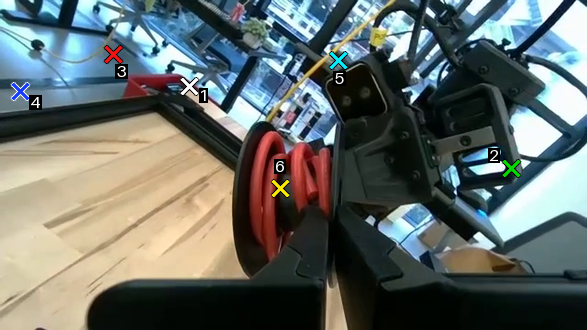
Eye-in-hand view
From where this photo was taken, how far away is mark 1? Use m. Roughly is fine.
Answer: 2.3
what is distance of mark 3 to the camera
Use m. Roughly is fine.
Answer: 2.3
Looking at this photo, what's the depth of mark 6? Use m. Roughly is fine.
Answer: 0.1
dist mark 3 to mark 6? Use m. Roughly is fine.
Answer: 2.8
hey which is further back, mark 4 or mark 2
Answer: mark 4
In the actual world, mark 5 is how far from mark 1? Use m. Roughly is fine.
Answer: 1.7
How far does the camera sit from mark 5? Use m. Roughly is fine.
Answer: 0.9
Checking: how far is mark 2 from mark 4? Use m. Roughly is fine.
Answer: 2.0
